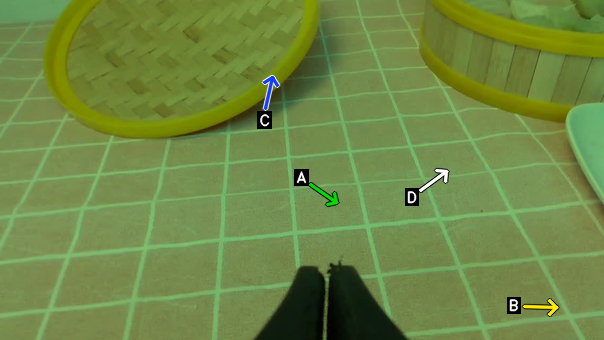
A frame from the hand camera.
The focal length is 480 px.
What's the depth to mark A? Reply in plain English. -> The depth of mark A is 32.8 cm.
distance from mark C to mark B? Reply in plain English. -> Measured point to point, mark C and mark B are 25.6 cm apart.
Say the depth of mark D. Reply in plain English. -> The depth of mark D is 34.6 cm.
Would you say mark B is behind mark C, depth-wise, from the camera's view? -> no
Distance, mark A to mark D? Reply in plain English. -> Measured point to point, mark A and mark D are 8.6 cm apart.
